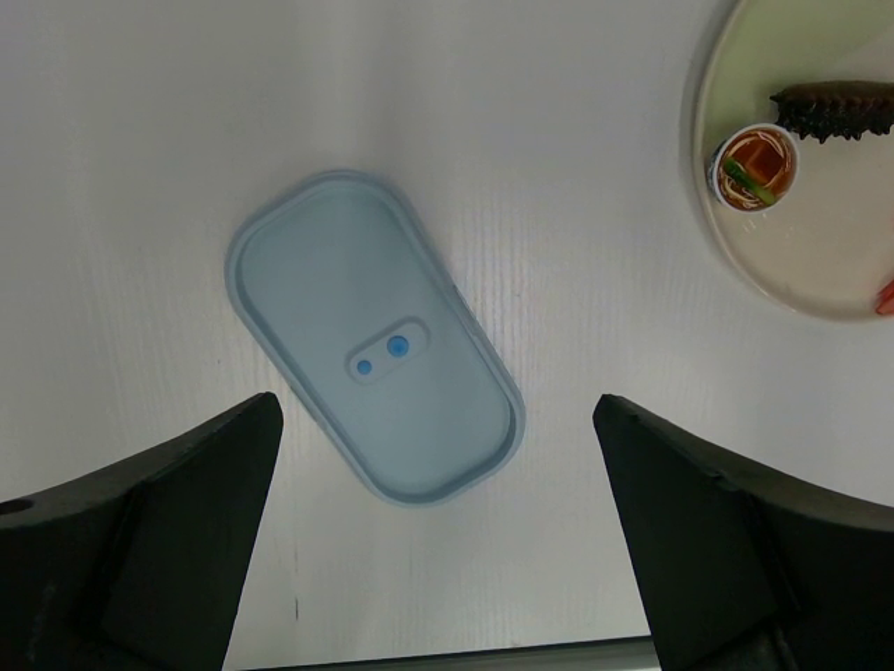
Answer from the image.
Operator: If we keep only the pixel columns to the left of the blue lid located at (375, 354)'s center, is the small round cup located at (756, 167)'s center kept?
1) yes
2) no
Robot: 2
Operator: If you cropped inward from the right edge of this photo, which would be cut off first, the small round cup located at (756, 167) or the blue lid located at (375, 354)?
1) the small round cup
2) the blue lid
Robot: 1
